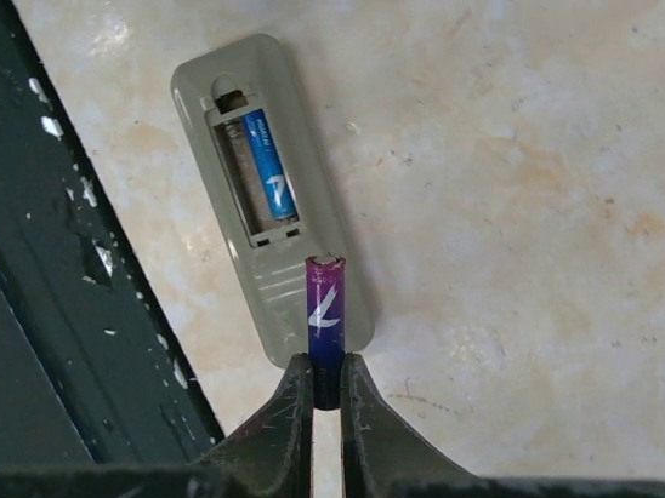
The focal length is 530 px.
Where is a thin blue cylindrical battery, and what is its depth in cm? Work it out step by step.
Location: (261, 142)
Opposite edges: (251, 111), (285, 219)
Size in pixels = sqrt((285 - 251)**2 + (219 - 111)**2) = 113 px
Physical size ~ 4.3 cm
Depth = focal length * physical size / size in pixels = 530 * 4.3 / 113 = 20.2 cm
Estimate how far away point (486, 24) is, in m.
0.202
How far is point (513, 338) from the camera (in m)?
0.227
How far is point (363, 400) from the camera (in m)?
0.107
